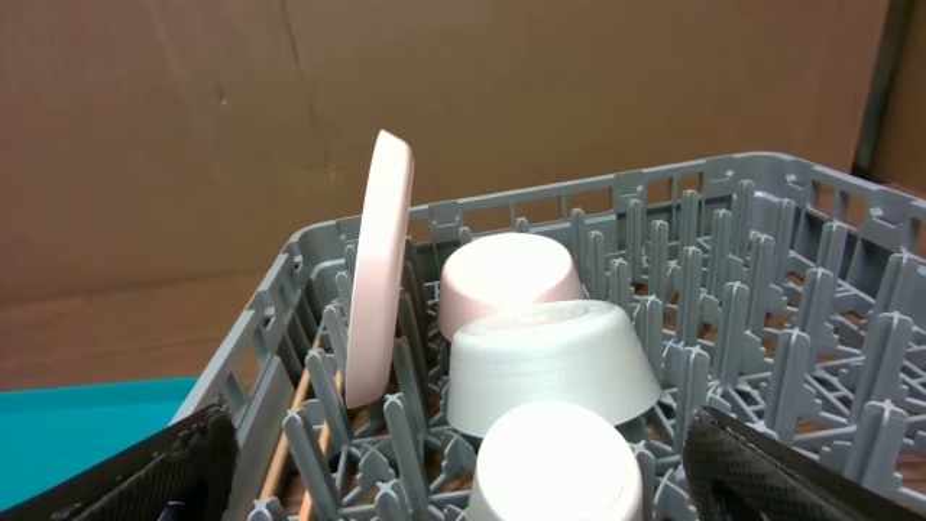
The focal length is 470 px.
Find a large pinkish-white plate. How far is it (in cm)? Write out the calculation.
Pixel: (384, 222)
Edges: (362, 404), (394, 137)
Size in pixels = √((394 − 362)² + (404 − 137)²) = 269 px
True size ≈ 15.5 cm
Distance = focal length × true size / size in pixels = 470 × 15.5 / 269 = 27.1 cm
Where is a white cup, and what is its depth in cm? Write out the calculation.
Pixel: (557, 469)
Edges: (478, 460), (635, 460)
Size in pixels = 635 − 478 = 157 px
True size ≈ 5.4 cm
Distance = focal length × true size / size in pixels = 470 × 5.4 / 157 = 16.2 cm
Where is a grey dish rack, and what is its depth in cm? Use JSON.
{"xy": [725, 259], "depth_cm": 41.8}
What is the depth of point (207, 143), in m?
0.573
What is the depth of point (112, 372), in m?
0.476
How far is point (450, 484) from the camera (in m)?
0.281
